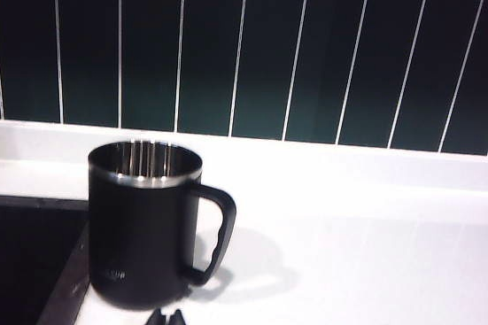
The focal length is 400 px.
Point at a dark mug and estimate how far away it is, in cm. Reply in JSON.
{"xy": [146, 189], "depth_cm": 26.6}
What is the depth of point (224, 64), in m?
0.534
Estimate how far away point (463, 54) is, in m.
0.543
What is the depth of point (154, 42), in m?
0.519
